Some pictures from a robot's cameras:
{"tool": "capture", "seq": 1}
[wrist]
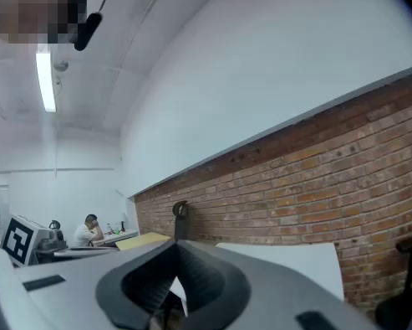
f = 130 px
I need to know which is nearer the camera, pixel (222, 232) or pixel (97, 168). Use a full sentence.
In the comparison between pixel (222, 232) and pixel (97, 168), the closer to the camera is pixel (222, 232).

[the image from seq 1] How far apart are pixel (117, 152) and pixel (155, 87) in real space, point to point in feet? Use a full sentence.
Pixel (155, 87) lies at a distance from pixel (117, 152) of about 6.0 feet.

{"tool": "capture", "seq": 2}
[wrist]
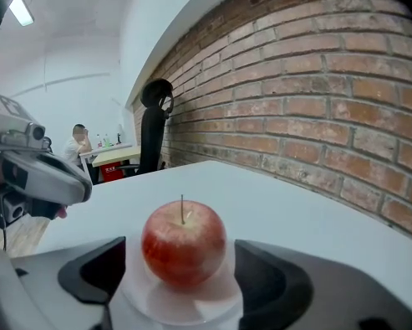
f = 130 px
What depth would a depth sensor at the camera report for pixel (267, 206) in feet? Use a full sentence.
From where the picture was taken, pixel (267, 206) is about 0.9 feet away.

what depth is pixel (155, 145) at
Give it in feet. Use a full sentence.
Relative to the camera, pixel (155, 145) sits at a depth of 2.0 feet.

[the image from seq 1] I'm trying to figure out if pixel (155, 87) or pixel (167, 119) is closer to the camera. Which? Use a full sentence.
Weighing pixel (155, 87) against pixel (167, 119) for camera distance, the nearer is pixel (167, 119).

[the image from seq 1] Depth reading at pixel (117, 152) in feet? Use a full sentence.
The estimated depth of pixel (117, 152) from the camera is 8.1 feet.

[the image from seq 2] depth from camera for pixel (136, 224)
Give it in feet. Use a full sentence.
Pixel (136, 224) lies at roughly 0.6 feet from the camera.

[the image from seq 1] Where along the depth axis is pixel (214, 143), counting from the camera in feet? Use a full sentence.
The distance between the lens and pixel (214, 143) is 3.0 feet.

